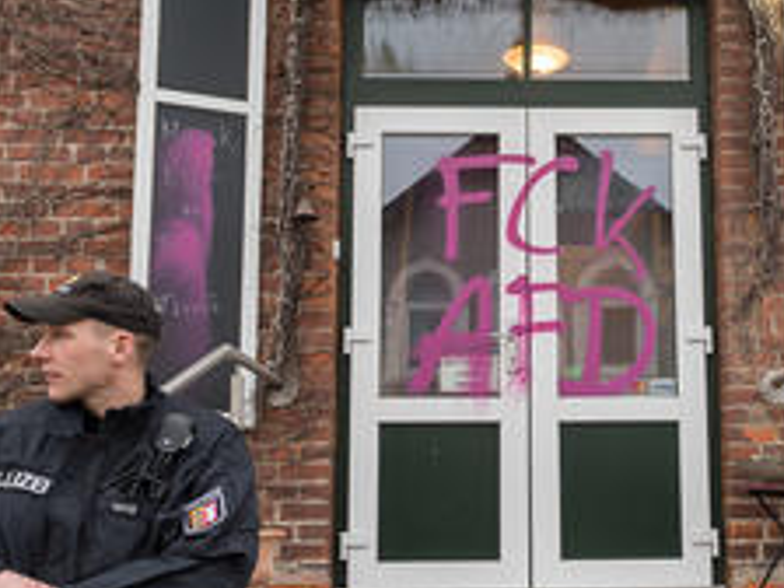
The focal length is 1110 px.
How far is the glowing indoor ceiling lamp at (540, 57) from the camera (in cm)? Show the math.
Endpoints: (501, 62), (570, 56)
True span ≈ 34.7 cm
Apparent span = √((570 - 501)² + (62 - 56)²) = 69 px
Depth = focal length × true span / apparent span = 1110 × 34.7 / 69 = 558.2 cm
